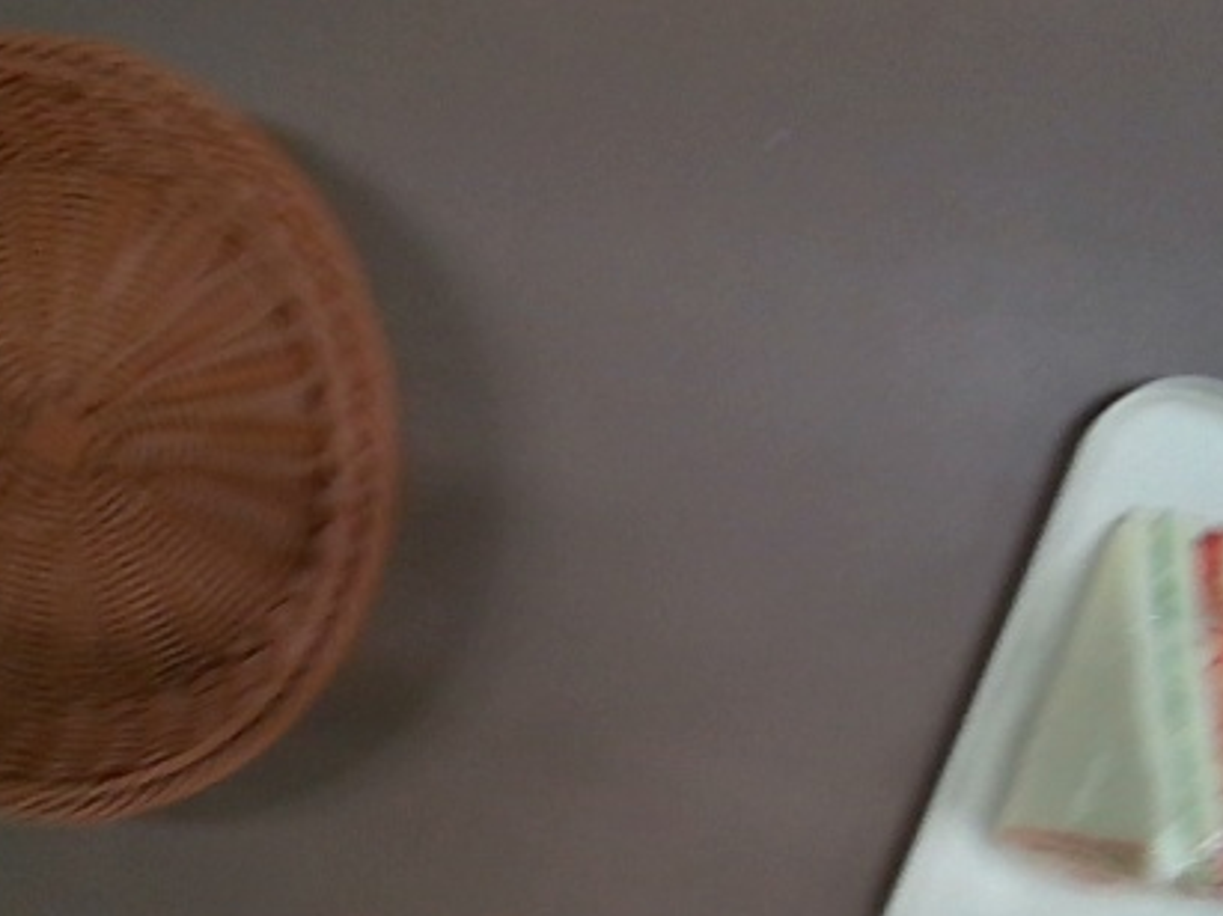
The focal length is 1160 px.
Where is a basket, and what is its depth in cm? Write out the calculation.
Position in the image: (34, 388)
Opposite edges: (32, 37), (32, 819)
Span in the image = 819 - 37 = 782 px
Physical span ≈ 29.3 cm
Depth = focal length * physical span / span in the image = 1160 * 29.3 / 782 = 43.5 cm
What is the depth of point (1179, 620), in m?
0.44
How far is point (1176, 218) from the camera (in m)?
0.42
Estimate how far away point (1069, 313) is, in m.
0.43
